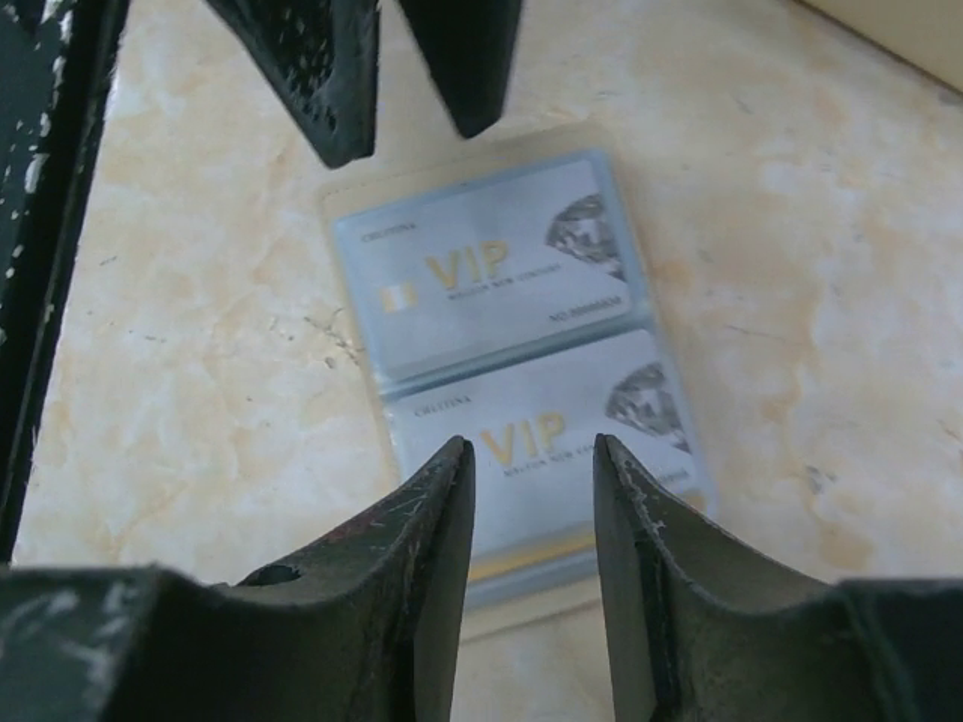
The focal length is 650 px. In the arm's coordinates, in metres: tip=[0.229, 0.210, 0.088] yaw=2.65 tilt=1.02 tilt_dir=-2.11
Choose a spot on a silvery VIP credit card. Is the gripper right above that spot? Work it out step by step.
Silvery VIP credit card: pixel (482, 262)
Going straight down, the gripper lands at: (522, 457)
Gap right in the picture ≈ -0.014 m
Gap up in the picture ≈ 0.065 m
Picture right, in the arm's axes = (cos(yaw), sin(yaw)) = (cos(2.65), sin(2.65)) = (-0.882, 0.472)
Picture up, in the arm's axes = (-sin(yaw), cos(yaw)) = (-0.472, -0.882)
Move = gap right × picture right + gap up × picture up = -0.014 × (-0.882, 0.472) + 0.065 × (-0.472, -0.882) = (-0.018, -0.064) m
New position = tip + move = (0.229, 0.210) + (-0.018, -0.064) = (0.211, 0.146) m
Distance to move = √((-0.018)² + (-0.064)²) = 0.066 m
Lined up (within 0.02 m)? 0.066 ≥ 0.02, so no
